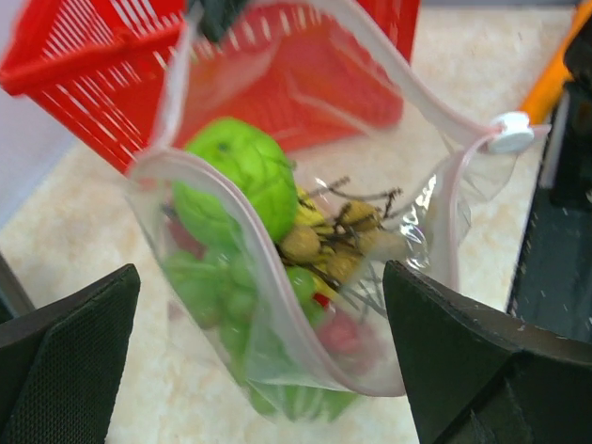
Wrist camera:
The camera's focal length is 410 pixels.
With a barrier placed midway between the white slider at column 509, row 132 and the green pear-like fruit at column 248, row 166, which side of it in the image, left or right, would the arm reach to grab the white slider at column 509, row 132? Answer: right
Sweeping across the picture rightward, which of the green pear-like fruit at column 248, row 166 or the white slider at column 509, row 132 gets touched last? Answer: the white slider
